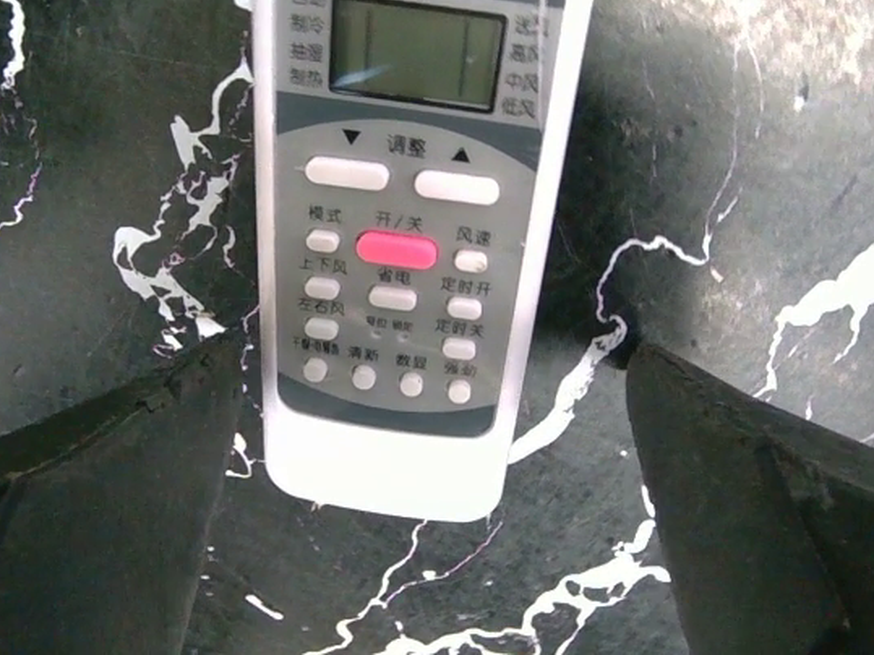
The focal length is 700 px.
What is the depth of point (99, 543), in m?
0.09
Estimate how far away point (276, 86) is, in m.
0.12
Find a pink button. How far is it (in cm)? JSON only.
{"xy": [398, 252], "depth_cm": 12.5}
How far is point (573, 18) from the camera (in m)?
0.10
